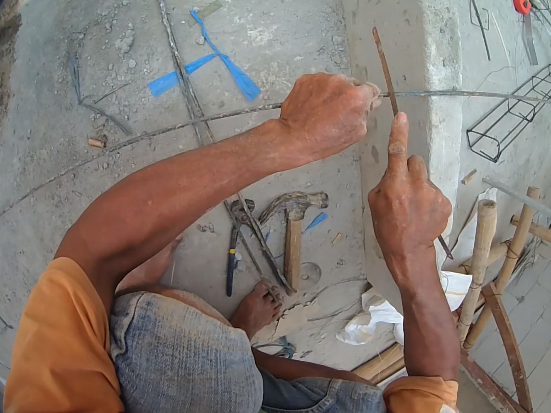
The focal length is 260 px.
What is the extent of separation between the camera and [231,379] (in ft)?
0.44

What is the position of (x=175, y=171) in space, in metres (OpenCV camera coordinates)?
(-0.084, -0.028, 0.199)

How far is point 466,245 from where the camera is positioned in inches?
28.95

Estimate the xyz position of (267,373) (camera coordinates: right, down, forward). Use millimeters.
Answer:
(-24, 236, 309)

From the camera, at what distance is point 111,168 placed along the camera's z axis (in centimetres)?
36.5

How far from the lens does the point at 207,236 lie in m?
0.46

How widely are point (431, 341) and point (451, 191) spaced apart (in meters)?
0.23

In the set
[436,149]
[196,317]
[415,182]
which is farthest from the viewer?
[436,149]

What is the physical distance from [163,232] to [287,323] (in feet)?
1.67

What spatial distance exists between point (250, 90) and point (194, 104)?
90 mm

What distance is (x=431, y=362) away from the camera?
22.1 centimetres

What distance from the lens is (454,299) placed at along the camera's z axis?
0.66 m

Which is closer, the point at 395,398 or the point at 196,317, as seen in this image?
the point at 196,317

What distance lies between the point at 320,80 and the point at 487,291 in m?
1.23

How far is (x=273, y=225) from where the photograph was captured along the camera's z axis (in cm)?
48.8

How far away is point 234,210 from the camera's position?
0.44 m

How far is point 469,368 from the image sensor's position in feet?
2.27

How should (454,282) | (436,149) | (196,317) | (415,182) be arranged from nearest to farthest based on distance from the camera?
1. (196,317)
2. (415,182)
3. (436,149)
4. (454,282)

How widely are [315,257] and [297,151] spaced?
0.37 m

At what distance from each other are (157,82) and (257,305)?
1.523 feet

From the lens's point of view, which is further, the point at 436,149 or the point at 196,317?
the point at 436,149

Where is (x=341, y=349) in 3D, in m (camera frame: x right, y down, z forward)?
(0.208, 0.503, 0.770)

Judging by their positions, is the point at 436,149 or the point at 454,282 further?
the point at 454,282
